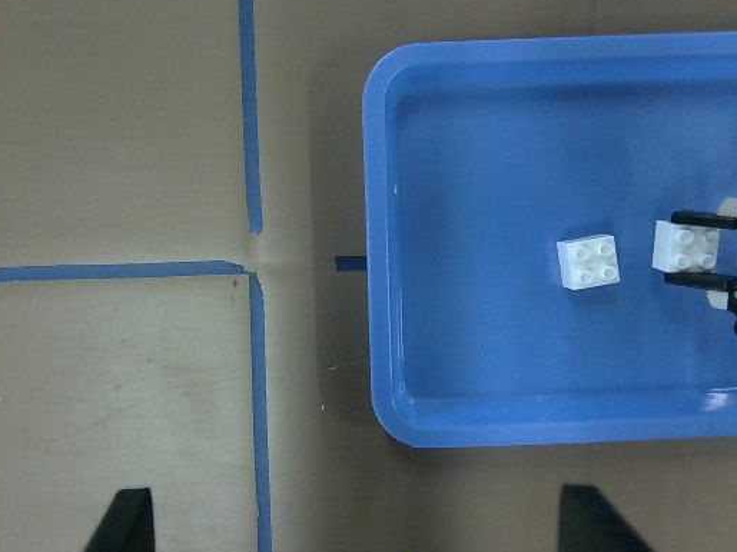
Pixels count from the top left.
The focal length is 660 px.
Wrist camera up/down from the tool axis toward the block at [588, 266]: up
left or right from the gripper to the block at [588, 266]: right
